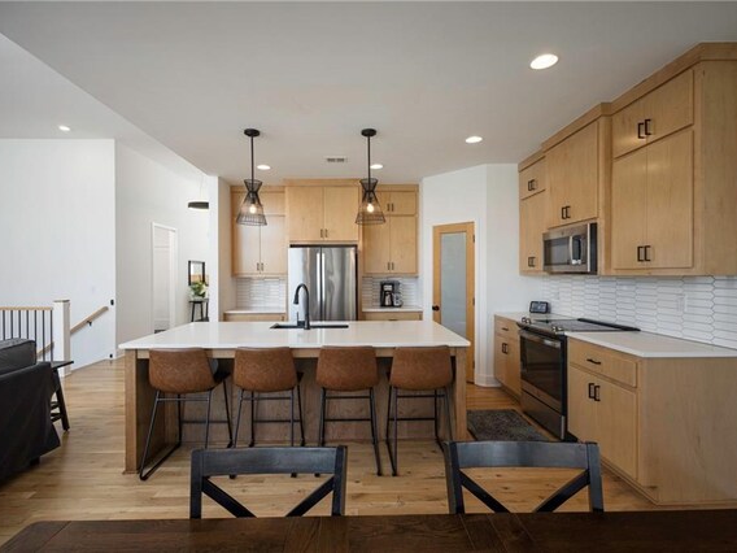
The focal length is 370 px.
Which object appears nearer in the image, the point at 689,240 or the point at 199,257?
the point at 689,240

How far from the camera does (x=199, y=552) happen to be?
0.83 metres

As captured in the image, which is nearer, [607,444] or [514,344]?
[607,444]

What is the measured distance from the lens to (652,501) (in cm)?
218

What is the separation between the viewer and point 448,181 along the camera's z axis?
4.73 m

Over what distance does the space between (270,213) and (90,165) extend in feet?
9.20

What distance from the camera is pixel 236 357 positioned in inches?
95.6

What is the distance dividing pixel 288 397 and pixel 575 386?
6.94 ft

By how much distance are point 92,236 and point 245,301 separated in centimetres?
243

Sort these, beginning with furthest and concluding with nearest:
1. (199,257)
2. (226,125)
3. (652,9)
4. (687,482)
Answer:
(199,257) → (226,125) → (687,482) → (652,9)

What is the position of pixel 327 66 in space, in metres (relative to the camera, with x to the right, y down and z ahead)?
(-0.25, -1.25, 2.21)

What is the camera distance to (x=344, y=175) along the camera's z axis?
4.75 meters

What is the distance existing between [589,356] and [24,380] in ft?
12.4

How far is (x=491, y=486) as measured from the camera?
2.38m

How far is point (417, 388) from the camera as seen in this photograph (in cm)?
248

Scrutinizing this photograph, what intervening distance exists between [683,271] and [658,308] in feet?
2.25

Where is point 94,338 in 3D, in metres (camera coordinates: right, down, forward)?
(-4.03, 0.91, 5.36)

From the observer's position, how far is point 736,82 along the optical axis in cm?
211

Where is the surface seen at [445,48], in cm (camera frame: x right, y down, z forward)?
(42, -125, 205)

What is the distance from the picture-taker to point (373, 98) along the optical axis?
263cm

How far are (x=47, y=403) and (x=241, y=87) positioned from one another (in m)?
2.60

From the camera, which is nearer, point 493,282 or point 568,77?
point 568,77

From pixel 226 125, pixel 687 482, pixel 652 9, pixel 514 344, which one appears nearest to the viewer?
pixel 652 9
